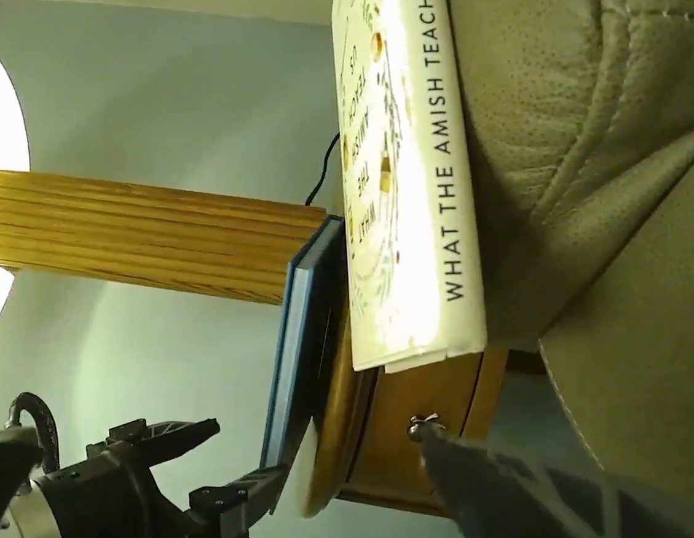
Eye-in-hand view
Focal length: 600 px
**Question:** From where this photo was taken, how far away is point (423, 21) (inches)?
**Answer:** 7.1 in.

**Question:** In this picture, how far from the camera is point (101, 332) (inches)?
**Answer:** About 38.2 in from the camera.

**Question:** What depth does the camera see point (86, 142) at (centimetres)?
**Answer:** Around 116.7 cm.

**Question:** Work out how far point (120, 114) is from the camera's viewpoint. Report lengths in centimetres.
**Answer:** Estimated at 121.2 cm.

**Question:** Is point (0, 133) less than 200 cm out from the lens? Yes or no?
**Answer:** yes

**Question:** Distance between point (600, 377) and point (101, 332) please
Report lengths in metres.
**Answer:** Approximately 0.912 m.

